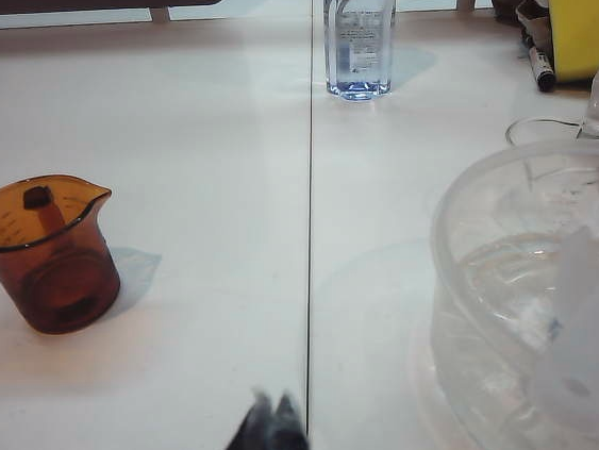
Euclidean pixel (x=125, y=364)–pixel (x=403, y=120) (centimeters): 28.7
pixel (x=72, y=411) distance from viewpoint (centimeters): 22.1
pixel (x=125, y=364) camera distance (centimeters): 23.8
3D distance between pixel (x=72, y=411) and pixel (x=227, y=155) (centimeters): 21.4
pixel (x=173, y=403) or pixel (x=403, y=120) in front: pixel (x=173, y=403)
